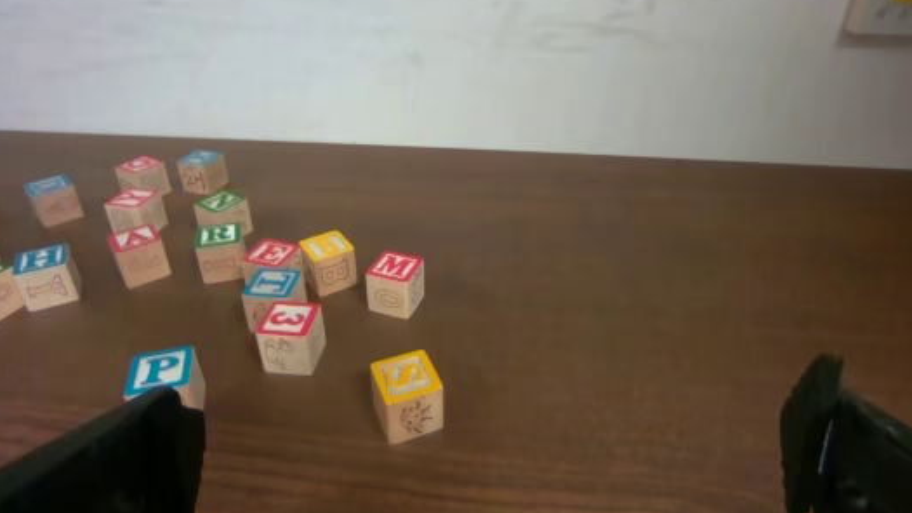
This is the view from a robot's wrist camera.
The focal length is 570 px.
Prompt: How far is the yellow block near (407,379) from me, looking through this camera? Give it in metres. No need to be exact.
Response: 0.29 m

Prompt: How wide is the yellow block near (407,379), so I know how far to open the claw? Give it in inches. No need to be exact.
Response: 1 in

